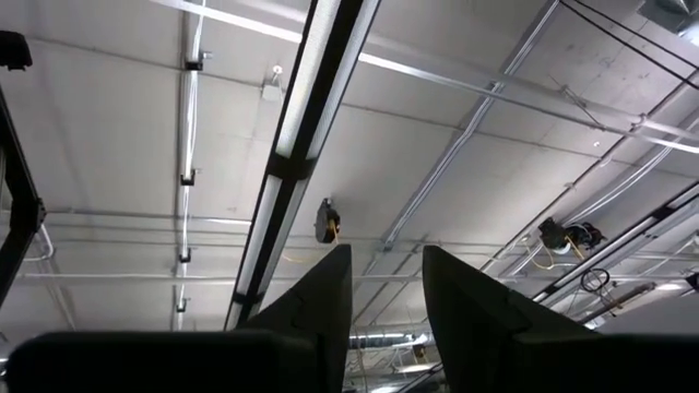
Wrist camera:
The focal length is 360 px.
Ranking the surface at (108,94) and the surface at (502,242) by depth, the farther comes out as the surface at (502,242).
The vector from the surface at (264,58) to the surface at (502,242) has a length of 2.25 m.
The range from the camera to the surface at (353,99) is 1.62 m.
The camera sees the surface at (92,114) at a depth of 1.42 m.
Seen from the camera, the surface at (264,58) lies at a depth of 1.36 m.
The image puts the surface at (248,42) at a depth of 1.30 m.
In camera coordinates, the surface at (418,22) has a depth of 1.41 m.
